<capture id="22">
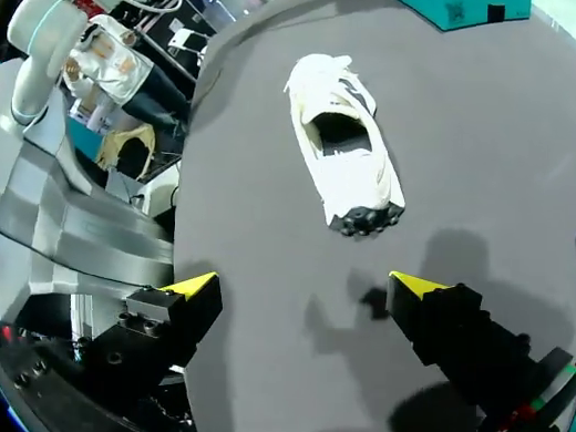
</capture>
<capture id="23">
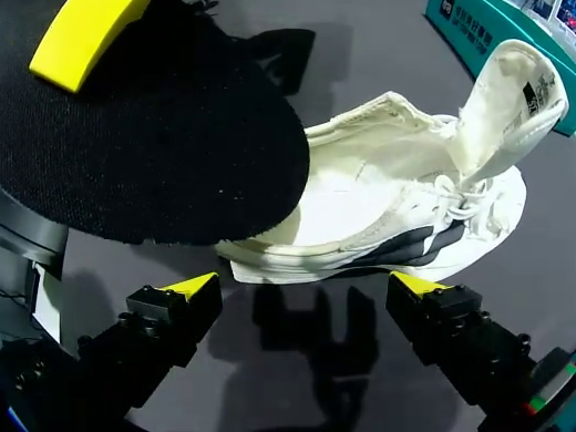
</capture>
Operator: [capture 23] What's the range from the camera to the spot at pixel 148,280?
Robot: The depth is 0.199 m.
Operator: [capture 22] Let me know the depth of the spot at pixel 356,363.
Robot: 0.216 m.
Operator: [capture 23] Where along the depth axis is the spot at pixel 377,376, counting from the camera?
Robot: Depth: 0.151 m.
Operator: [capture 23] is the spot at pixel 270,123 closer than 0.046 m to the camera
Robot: No
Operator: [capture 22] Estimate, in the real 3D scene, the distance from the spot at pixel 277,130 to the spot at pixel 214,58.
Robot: About 0.509 m.
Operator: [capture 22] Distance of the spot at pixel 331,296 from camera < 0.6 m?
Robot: Yes
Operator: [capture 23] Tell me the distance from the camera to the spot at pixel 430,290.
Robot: Roughly 0.082 m from the viewpoint.
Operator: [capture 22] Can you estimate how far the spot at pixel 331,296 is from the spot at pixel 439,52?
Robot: roughly 0.412 m
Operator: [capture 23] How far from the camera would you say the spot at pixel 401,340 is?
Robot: Somewhere near 0.159 m.
